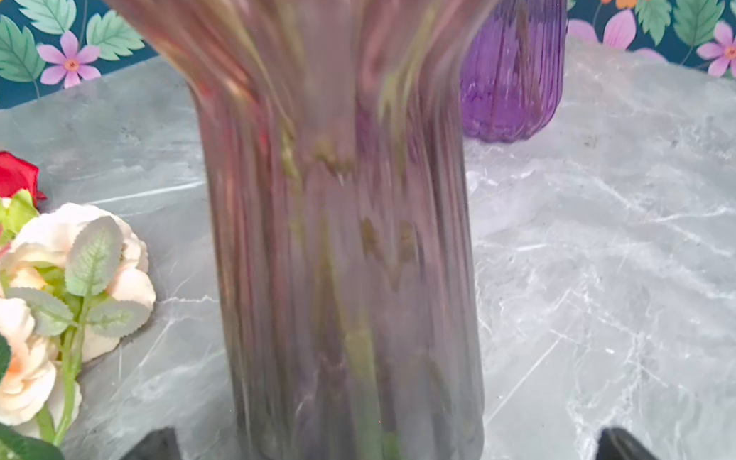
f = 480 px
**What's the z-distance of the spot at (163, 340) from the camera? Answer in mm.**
271 mm.

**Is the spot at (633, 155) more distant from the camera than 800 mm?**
No.

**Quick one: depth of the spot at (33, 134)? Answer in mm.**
426 mm.

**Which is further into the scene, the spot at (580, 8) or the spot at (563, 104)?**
The spot at (580, 8).

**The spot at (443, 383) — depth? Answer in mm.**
149 mm.

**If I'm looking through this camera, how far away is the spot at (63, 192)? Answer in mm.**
369 mm.

